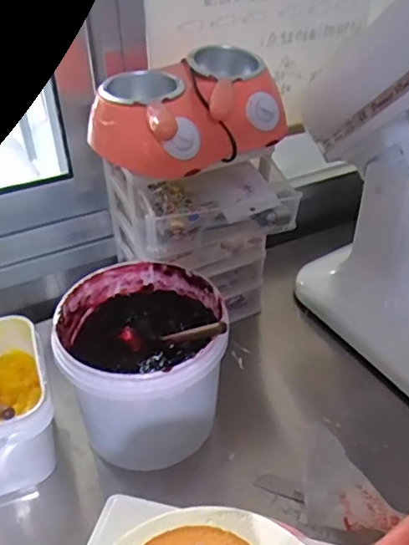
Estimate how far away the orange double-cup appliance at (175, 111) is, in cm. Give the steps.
Opposite edges: (88, 144), (276, 84)
Real size ≈ 24.9 cm
Size in pixels = √((276 - 88)² + (144 - 84)²) = 197 px
Focal length ≈ 560 px
Depth = focal length × real size / size in pixels = 560 × 24.9 / 197 = 70.8 cm
